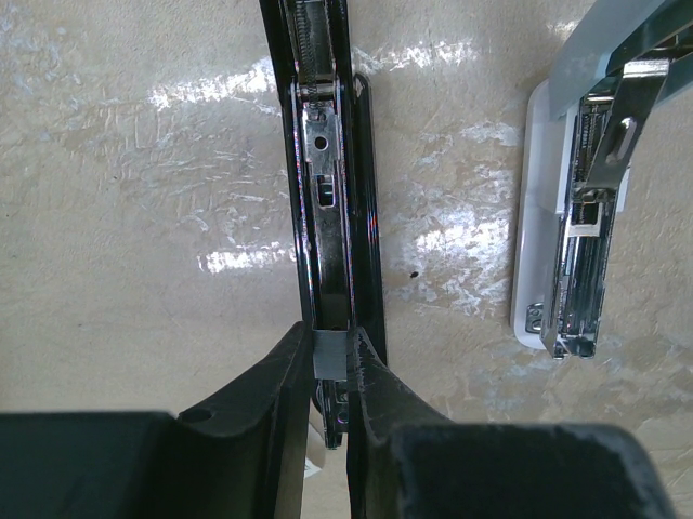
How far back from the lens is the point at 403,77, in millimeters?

150 millimeters

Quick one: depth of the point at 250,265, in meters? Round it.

0.18 meters

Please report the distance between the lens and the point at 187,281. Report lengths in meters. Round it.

0.19 meters

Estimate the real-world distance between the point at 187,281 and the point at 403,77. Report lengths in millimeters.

123 millimeters

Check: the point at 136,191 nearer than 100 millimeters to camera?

no

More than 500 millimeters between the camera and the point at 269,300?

no

